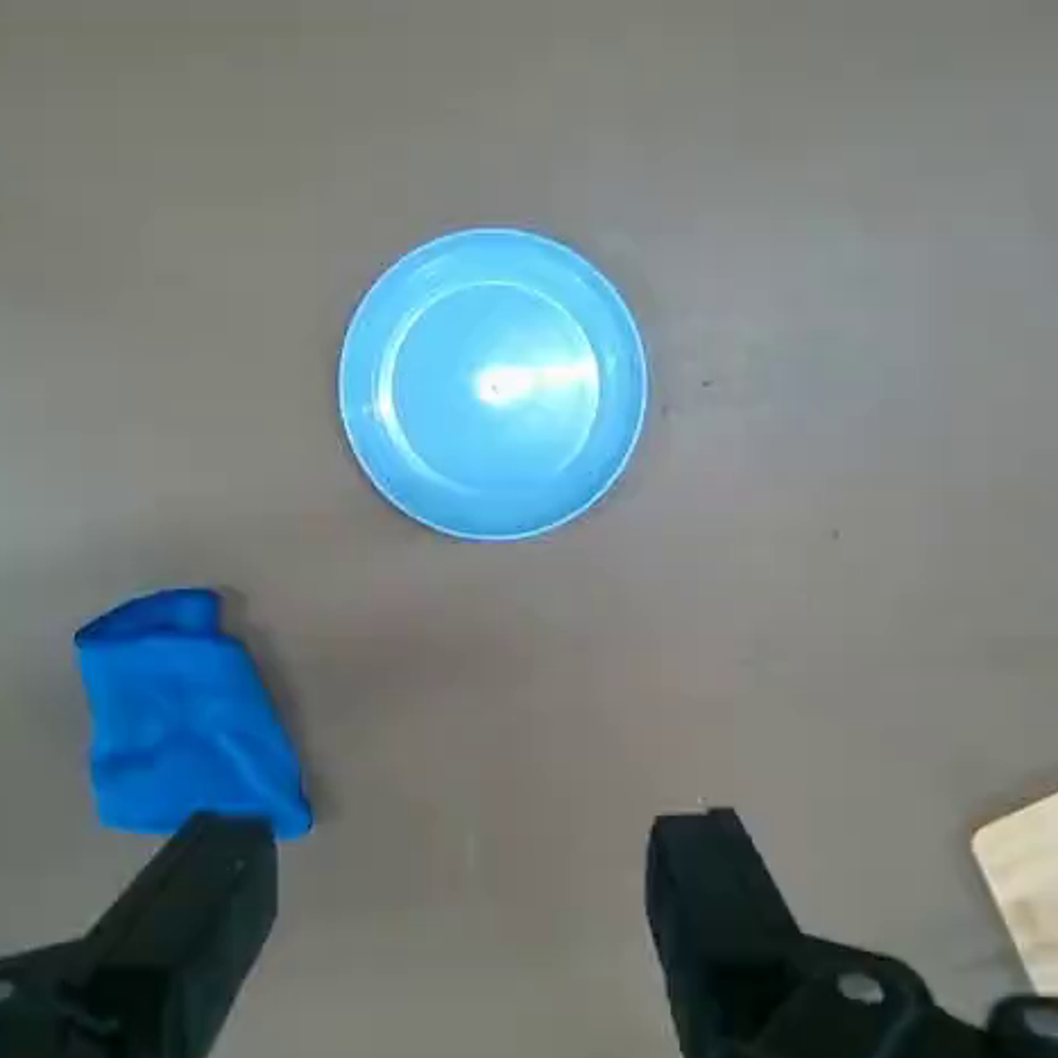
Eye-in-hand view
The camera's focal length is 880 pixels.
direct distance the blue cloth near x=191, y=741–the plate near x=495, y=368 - 32 centimetres
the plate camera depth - 58 centimetres
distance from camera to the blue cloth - 59 centimetres
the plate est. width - 20 centimetres
